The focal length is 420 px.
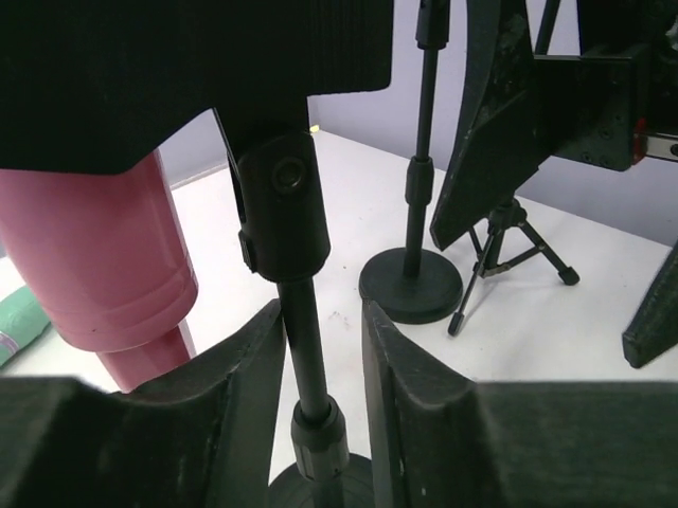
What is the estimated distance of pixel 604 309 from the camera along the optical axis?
414 millimetres

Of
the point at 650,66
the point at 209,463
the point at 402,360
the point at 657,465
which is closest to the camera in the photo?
the point at 657,465

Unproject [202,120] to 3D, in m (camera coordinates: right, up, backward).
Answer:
(-0.224, 0.224, -0.666)

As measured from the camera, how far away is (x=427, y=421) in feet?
0.144

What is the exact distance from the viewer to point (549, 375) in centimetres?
35.5

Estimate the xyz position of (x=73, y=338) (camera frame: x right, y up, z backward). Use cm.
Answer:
(-5.9, -1.8, -9.1)

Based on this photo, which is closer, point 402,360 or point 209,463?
point 209,463

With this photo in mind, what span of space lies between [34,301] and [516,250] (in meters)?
0.519

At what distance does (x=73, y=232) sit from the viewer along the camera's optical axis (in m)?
0.077

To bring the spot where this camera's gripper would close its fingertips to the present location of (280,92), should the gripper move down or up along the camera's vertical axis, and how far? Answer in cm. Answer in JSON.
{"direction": "up", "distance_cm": 5.3}

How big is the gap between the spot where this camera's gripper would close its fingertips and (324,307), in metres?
0.282

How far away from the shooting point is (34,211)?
0.242 feet

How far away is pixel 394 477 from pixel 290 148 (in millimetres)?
70

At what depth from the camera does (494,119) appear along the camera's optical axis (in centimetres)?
17.6

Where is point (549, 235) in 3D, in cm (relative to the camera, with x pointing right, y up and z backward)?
(26.0, 3.0, -51.7)

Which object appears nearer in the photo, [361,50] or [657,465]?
[657,465]

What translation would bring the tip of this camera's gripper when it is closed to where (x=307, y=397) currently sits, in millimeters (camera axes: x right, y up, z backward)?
(-7, -34, -7)

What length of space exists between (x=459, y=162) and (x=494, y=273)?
289mm

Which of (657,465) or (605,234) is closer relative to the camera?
(657,465)

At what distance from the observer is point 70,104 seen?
0.207 ft

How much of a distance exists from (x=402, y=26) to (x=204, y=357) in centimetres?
67.6

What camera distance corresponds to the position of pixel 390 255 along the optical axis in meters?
0.470

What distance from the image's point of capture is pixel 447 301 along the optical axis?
413mm

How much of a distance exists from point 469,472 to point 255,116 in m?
0.077

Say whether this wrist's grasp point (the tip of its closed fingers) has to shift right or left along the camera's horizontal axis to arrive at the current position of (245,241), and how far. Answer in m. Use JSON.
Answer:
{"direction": "left", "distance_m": 0.019}

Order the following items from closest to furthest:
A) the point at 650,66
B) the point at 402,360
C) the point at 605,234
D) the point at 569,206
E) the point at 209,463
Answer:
the point at 209,463, the point at 402,360, the point at 650,66, the point at 605,234, the point at 569,206
